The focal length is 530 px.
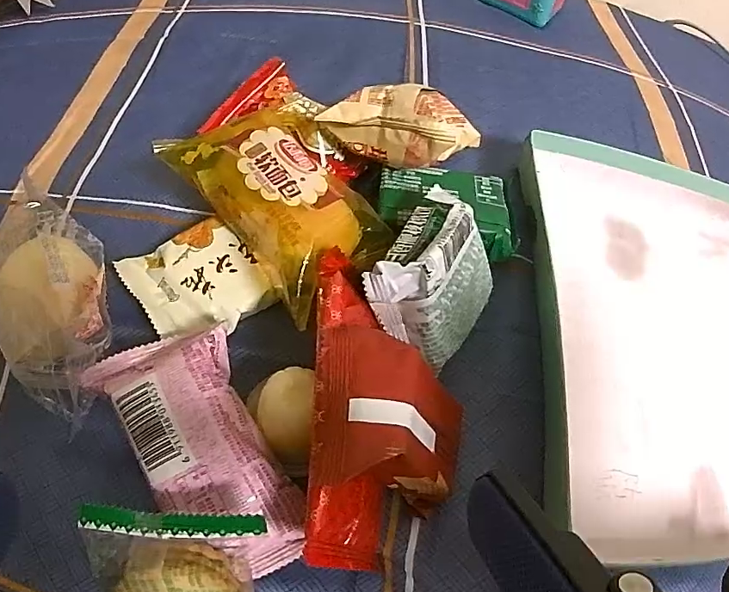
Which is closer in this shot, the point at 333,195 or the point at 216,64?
the point at 333,195

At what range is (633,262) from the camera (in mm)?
286

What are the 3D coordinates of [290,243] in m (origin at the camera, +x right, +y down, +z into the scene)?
(-0.028, -0.020, 0.204)

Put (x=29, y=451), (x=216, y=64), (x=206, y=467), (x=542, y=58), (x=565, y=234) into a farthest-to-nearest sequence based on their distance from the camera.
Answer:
(x=542, y=58) > (x=216, y=64) > (x=565, y=234) > (x=29, y=451) > (x=206, y=467)

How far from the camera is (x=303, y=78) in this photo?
1.105 ft

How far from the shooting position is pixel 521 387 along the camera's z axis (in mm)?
239

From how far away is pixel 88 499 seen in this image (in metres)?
0.19

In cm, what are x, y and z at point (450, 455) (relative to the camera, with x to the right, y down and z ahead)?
(3.6, 6.2, 20.2)

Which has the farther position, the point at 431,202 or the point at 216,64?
the point at 216,64

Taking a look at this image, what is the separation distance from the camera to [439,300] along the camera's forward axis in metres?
0.21

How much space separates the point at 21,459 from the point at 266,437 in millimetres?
115

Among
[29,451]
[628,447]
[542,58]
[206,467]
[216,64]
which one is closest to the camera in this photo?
[206,467]

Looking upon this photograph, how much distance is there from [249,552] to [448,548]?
8.4 centimetres

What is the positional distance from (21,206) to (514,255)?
28.3 cm

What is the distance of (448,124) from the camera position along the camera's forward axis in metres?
0.23

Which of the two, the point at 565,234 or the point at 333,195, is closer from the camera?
the point at 333,195

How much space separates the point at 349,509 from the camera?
0.17m

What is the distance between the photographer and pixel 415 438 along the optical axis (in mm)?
168

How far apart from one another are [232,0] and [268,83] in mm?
182

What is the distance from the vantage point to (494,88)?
35.3cm

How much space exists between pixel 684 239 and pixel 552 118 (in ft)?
0.40

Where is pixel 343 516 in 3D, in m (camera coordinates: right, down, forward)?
(-0.005, 0.073, 0.167)

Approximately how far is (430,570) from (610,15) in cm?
54.6
